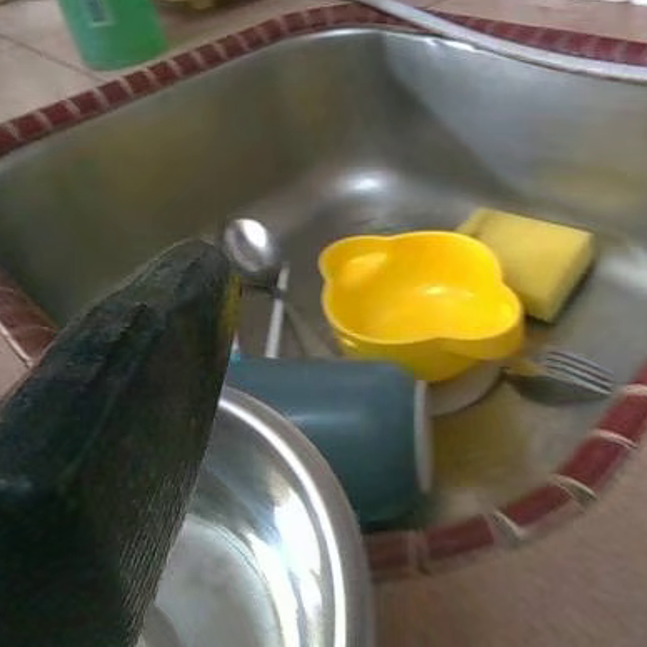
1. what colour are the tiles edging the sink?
The edging tiles are dark red.
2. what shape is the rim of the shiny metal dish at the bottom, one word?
Round
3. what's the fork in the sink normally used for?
Picking up and eating food
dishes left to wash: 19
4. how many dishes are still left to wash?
There are 19 dishes left to wash.
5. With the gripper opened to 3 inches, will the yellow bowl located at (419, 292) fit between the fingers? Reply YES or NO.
NO
